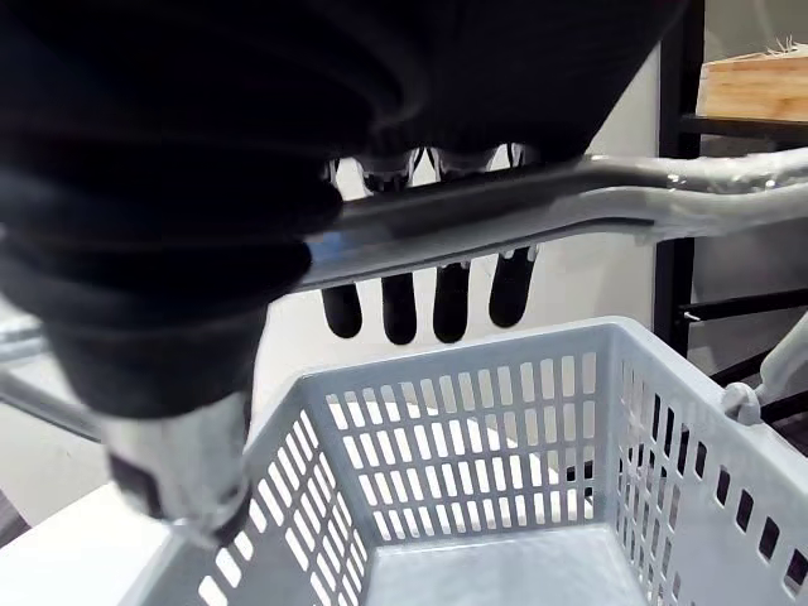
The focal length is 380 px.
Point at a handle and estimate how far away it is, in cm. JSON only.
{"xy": [337, 318], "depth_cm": 14.4}
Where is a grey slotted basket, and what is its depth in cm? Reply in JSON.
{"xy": [559, 466], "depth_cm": 30.3}
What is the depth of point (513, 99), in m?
0.063
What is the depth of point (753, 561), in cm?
14.4
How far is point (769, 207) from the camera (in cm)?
6.9
